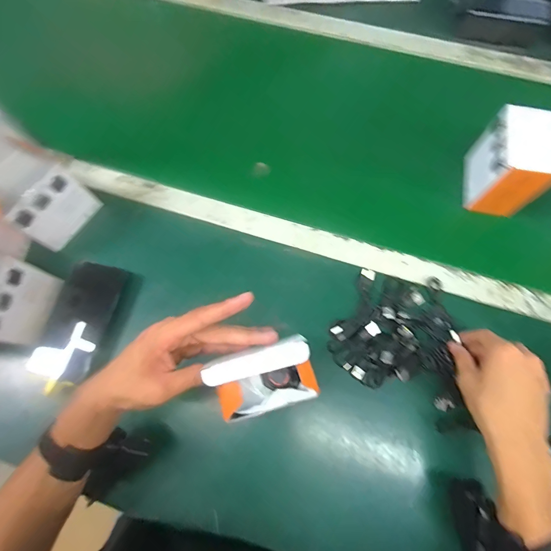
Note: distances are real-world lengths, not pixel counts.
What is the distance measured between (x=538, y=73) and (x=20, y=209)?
2.713 feet

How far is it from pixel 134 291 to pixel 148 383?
22.6 cm

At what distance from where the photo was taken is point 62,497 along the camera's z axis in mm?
340

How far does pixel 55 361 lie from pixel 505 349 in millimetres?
569

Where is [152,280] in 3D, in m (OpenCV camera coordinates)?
(-0.180, 0.007, 0.496)

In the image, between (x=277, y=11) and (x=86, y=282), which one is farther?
(x=277, y=11)

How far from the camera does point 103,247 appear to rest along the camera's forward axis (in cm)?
49.6

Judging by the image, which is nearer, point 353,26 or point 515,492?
point 515,492

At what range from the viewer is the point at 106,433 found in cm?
35.0

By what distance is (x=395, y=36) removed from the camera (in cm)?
65.5

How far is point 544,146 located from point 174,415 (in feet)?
1.96

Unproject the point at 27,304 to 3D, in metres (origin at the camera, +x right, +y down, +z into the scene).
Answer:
(-0.317, 0.038, 0.434)

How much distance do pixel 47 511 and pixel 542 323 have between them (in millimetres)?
656

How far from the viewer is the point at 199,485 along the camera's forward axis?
1.378 ft

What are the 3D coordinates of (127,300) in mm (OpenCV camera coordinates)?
(-215, 36, 491)

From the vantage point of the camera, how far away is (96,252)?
49.2 centimetres

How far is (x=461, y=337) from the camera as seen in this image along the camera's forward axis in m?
0.44

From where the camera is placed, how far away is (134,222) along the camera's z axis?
1.680 ft

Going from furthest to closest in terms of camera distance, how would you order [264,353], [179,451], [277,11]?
[277,11]
[179,451]
[264,353]

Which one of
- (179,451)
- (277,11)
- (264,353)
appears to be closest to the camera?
(264,353)

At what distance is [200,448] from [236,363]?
0.23 m

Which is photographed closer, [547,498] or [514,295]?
[547,498]

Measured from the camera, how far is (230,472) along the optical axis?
0.46 m
